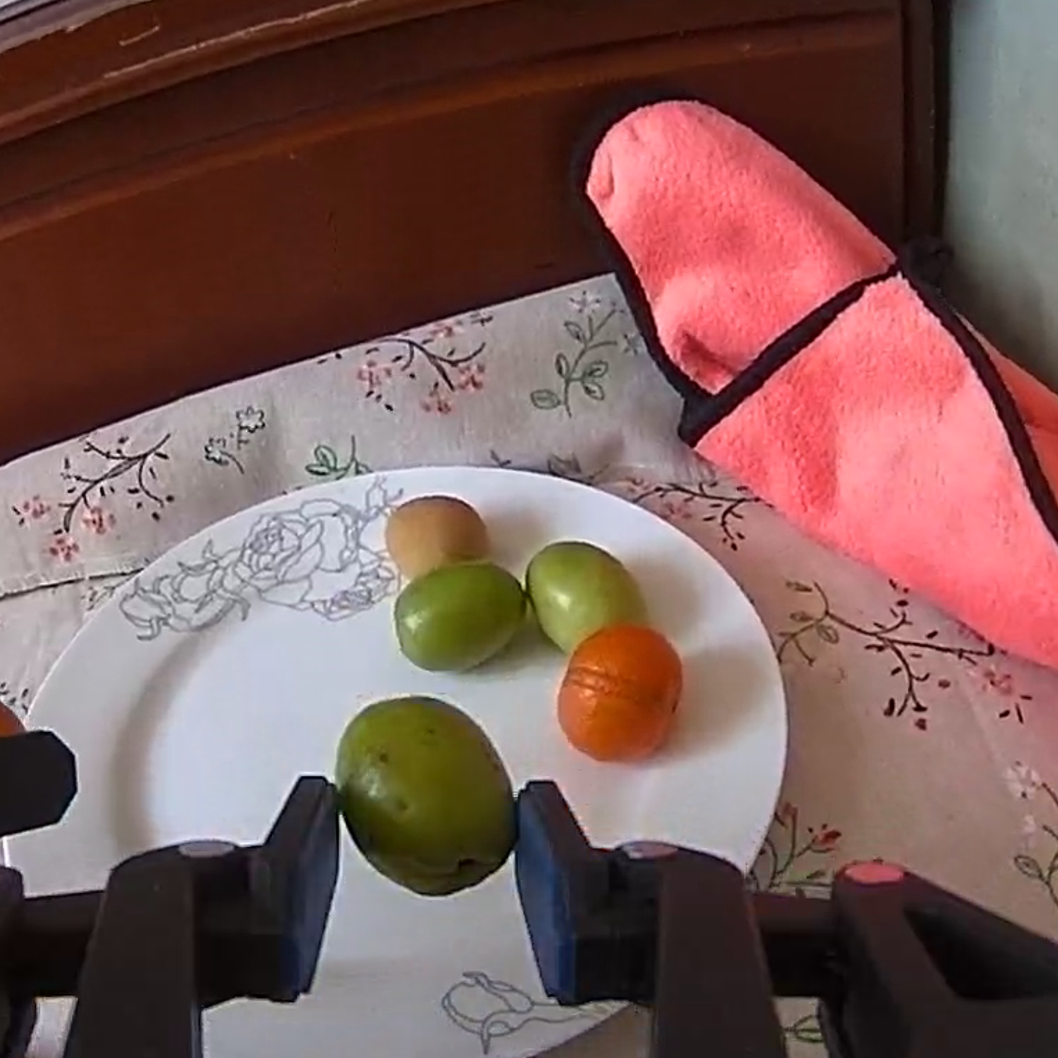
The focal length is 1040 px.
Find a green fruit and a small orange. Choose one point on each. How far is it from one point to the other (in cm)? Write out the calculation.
Green fruit: at (422, 782), depth ≈ 13.8 cm
Small orange: at (624, 676), depth ≈ 23.2 cm
Gap in the image plane ≈ 4.6 cm
Depth gap = 23.2 − 13.8 = 9.4 cm
Straight-line distance = √(gap in the image plane² + depth gap²) = √(4.6² + 9.4²) = 10.5 cm
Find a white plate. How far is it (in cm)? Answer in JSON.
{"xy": [214, 682], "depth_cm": 29.5}
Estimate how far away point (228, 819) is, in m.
0.258
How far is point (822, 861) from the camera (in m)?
0.221
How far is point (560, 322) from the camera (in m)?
0.335
